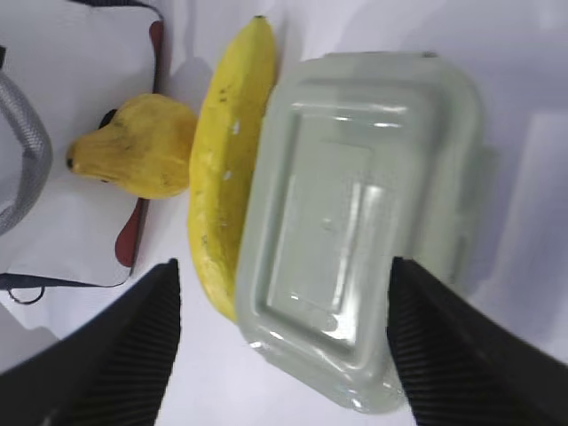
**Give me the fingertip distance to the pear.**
About 194mm.

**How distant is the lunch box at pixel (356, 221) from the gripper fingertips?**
61mm from the fingertips.

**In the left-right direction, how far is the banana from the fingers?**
Approximately 31mm to the left.

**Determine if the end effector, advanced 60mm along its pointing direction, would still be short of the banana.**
Yes.

